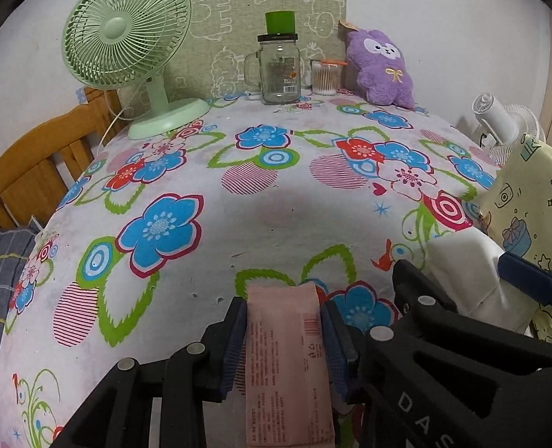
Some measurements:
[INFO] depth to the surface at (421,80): 0.504 metres
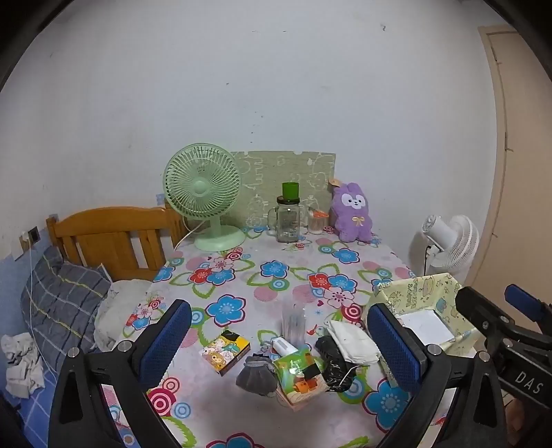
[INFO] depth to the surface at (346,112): 0.645 metres
